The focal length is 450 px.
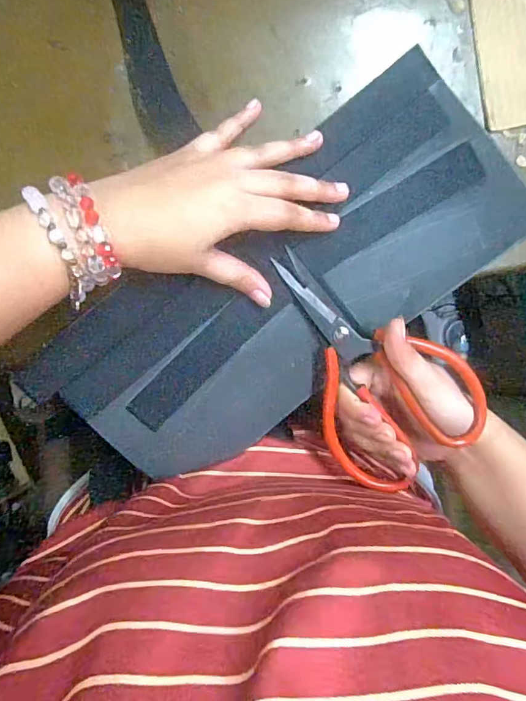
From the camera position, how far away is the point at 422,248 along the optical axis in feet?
1.02

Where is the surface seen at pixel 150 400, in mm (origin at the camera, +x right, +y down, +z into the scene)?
(-76, 31, 308)

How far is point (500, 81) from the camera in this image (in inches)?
11.80

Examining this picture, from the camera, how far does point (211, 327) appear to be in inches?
11.98

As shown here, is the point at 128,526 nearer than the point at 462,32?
Yes

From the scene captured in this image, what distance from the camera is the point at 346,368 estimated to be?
315mm

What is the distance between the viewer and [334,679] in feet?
0.62

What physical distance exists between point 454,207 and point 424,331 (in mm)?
531

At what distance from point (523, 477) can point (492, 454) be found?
0.087 feet

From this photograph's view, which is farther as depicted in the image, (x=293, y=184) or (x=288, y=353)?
(x=288, y=353)

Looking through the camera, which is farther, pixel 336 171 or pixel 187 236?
pixel 336 171

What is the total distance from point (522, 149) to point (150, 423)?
0.32m

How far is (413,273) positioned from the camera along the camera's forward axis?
31.4 centimetres

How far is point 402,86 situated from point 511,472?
0.28 m

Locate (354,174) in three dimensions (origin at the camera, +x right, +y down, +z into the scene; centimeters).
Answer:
(6.2, -12.2, 29.7)

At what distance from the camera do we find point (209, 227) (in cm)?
25.6

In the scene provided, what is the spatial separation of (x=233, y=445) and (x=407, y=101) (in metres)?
0.27

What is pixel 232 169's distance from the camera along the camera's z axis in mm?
264

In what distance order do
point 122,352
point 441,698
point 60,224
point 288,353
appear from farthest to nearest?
point 288,353
point 122,352
point 60,224
point 441,698

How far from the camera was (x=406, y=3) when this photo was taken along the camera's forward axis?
0.30m

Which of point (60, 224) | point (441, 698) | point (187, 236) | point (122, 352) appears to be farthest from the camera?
point (122, 352)

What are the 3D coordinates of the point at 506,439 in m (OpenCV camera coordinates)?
(0.175, 0.061, 0.330)
